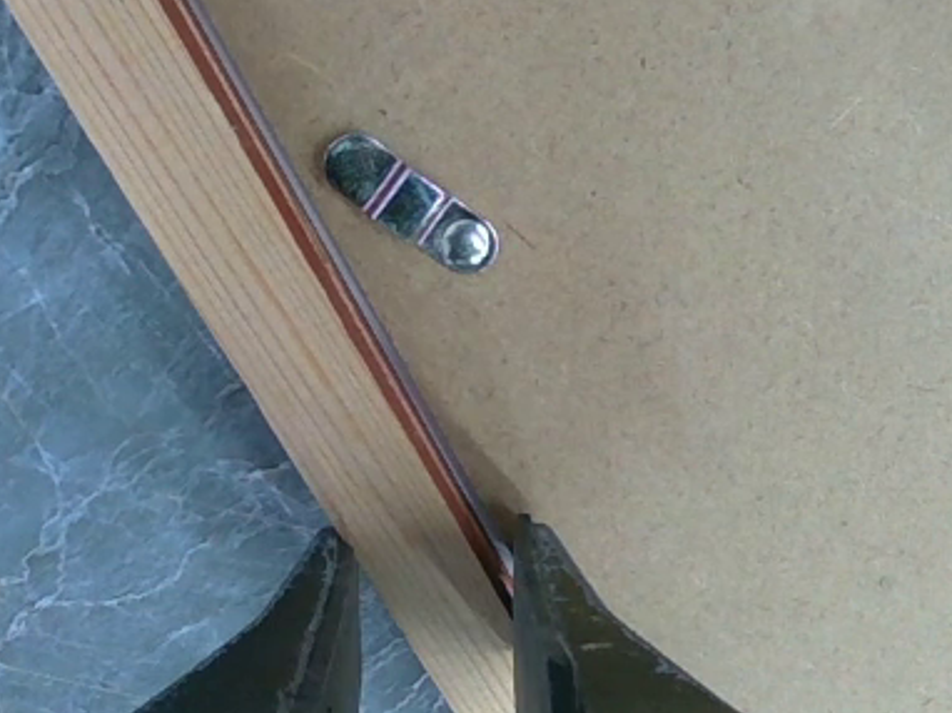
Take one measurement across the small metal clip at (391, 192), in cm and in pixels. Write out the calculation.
Actual span ~ 2.5 cm
Edge pixels: (329, 146), (487, 263)
Span in pixels = sqrt((487 - 329)**2 + (263 - 146)**2) = 197 px
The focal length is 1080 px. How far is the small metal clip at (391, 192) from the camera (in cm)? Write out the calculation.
Depth = focal length * actual span / span in pixels = 1080 * 2.5 / 197 = 13.7 cm
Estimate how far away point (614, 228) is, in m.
0.141
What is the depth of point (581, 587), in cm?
12.5
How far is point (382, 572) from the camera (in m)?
0.147
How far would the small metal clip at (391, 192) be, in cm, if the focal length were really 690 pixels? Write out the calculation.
Depth = focal length * actual span / span in pixels = 690 * 2.5 / 197 = 8.8 cm
